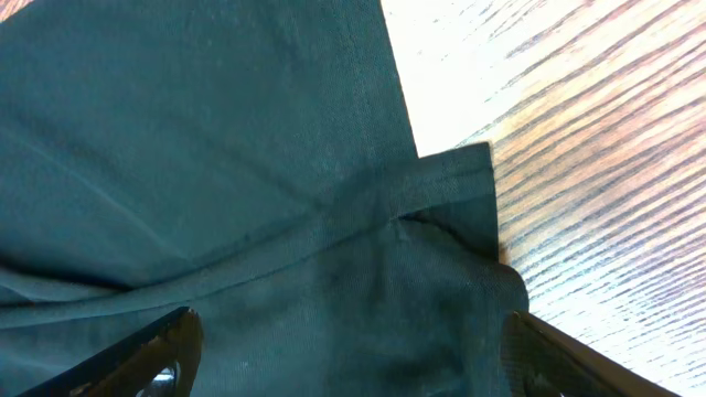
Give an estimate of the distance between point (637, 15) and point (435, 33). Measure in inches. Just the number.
2.8
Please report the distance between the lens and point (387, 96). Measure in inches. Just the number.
6.2
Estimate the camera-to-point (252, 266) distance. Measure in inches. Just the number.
7.7
